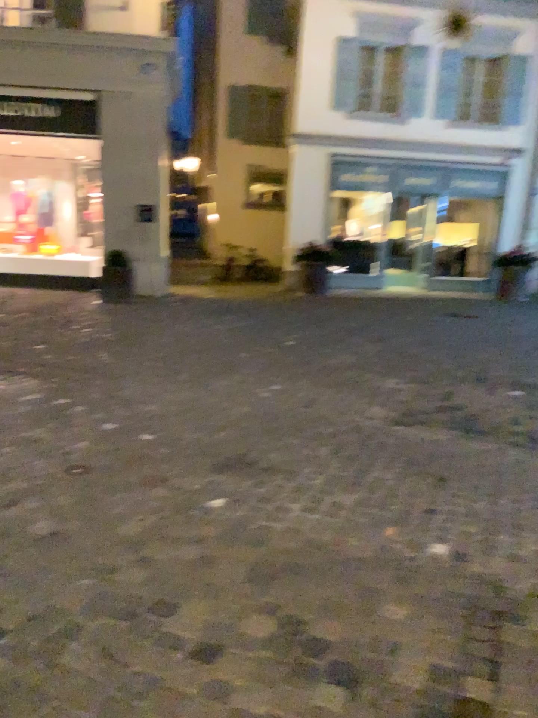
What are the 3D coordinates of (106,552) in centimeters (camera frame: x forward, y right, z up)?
(237, -64, -80)

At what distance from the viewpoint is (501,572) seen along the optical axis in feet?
7.72

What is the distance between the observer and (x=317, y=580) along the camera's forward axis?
2.25 m

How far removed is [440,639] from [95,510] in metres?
1.55

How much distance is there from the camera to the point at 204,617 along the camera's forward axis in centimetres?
203

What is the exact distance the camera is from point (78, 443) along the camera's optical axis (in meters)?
3.48

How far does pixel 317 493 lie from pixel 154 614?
116 centimetres

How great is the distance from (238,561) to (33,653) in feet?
2.63

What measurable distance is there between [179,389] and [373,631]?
2.91 metres

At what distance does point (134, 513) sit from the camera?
8.81 ft

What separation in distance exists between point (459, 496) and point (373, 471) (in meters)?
0.49

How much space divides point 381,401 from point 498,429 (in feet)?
2.94

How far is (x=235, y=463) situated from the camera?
3314mm

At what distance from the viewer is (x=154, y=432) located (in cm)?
372

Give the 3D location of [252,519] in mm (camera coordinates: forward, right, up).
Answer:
(2693, -71, -758)

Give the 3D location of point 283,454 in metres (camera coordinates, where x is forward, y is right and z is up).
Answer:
(3.48, 0.09, -0.60)

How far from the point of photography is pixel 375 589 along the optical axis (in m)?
2.22

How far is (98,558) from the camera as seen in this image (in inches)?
92.0
